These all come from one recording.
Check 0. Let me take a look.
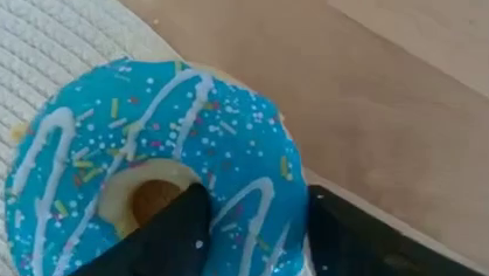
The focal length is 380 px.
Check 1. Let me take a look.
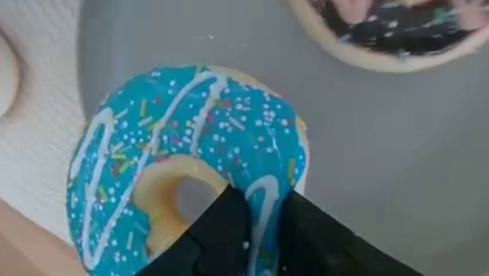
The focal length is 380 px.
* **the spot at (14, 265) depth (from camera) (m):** 0.218
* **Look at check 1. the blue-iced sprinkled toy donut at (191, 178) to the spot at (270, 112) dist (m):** 0.028
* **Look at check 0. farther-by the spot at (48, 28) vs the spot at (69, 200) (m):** 0.022
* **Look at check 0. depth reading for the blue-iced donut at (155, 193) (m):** 0.106
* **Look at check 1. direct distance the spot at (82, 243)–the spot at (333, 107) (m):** 0.111
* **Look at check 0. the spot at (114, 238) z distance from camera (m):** 0.096
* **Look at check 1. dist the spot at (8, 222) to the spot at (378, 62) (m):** 0.211
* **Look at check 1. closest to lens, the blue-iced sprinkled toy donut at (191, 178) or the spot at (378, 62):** blue-iced sprinkled toy donut at (191, 178)
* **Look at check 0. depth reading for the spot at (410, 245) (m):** 0.069
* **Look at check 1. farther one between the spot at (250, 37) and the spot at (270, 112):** spot at (250, 37)
